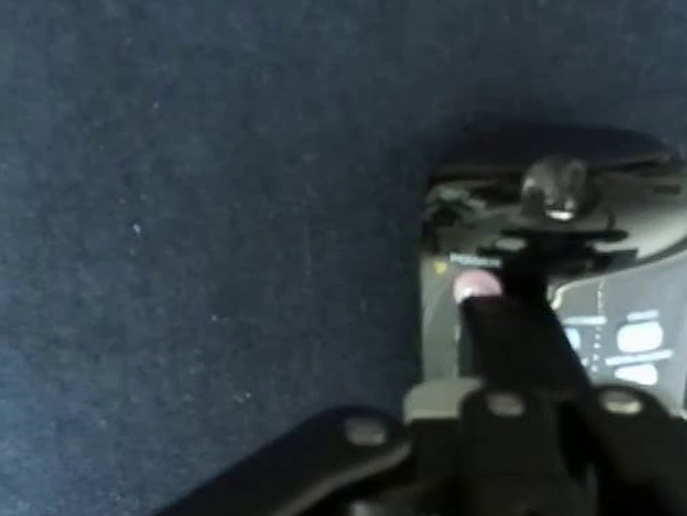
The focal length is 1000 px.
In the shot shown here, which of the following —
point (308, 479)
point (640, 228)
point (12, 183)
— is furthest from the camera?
point (12, 183)

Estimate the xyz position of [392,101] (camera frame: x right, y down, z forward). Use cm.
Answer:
(1.0, -3.1, 19.4)

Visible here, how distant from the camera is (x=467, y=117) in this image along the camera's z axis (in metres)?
0.197

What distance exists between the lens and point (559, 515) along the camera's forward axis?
9.8 cm

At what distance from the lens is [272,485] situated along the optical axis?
11.0cm

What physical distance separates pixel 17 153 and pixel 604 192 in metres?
0.111

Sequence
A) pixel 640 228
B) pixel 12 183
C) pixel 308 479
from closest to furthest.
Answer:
pixel 308 479, pixel 640 228, pixel 12 183

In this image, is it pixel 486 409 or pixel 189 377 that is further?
pixel 189 377

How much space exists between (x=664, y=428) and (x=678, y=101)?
10.1cm

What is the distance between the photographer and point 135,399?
20.8cm

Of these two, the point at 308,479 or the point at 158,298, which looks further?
the point at 158,298

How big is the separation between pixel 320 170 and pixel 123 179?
39 millimetres

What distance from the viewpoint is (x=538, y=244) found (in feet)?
0.567

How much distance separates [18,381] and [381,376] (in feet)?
0.250

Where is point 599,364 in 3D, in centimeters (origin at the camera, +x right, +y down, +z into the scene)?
(4.5, 1.9, 17.8)

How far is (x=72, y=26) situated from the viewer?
0.608ft

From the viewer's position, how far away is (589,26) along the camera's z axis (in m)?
0.197

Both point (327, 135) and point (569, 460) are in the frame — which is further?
point (327, 135)

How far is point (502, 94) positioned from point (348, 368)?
64 millimetres

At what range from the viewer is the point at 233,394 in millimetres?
208

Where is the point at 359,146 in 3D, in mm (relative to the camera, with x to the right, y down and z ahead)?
(3, -22, 196)

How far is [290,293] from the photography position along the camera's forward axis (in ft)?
0.663
